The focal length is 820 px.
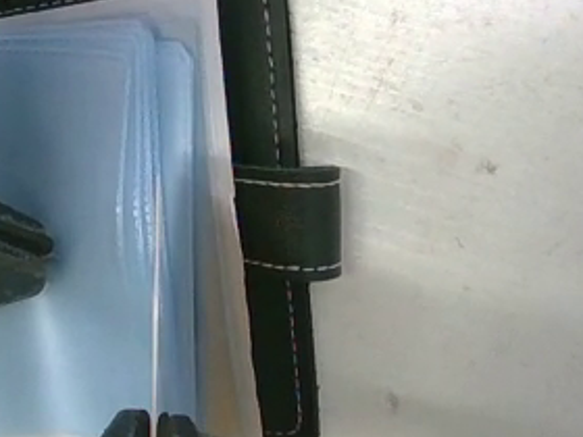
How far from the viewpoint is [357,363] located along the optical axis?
0.18 metres

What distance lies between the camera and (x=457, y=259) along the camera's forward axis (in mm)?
169

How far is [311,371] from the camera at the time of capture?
179 mm

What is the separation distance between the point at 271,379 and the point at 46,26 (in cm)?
8.9

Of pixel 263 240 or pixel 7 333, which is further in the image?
pixel 7 333

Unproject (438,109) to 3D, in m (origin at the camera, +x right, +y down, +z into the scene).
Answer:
(0.027, -0.020, 0.164)

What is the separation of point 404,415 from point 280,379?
0.03 meters

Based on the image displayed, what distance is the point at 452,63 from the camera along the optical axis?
0.531 feet

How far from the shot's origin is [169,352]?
6.79 inches

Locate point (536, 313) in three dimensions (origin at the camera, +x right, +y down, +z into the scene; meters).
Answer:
(0.048, 0.019, 0.168)

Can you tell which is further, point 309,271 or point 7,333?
point 7,333

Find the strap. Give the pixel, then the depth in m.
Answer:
[288, 227], 0.159 m

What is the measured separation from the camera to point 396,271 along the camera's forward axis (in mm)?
172

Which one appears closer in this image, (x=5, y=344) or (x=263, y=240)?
(x=263, y=240)

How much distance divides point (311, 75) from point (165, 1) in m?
0.03

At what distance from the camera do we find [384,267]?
173mm

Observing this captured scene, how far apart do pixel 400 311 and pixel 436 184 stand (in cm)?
2.7

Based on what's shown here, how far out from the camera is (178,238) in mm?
165
